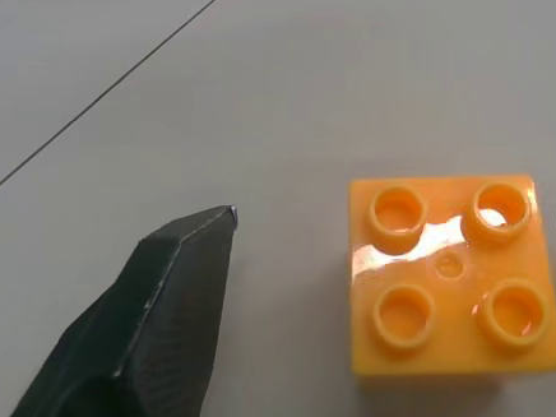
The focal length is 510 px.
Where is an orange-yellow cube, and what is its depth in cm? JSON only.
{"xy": [453, 283], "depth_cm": 8.5}
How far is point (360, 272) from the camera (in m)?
0.089
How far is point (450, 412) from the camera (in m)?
0.097
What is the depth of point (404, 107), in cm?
13.5
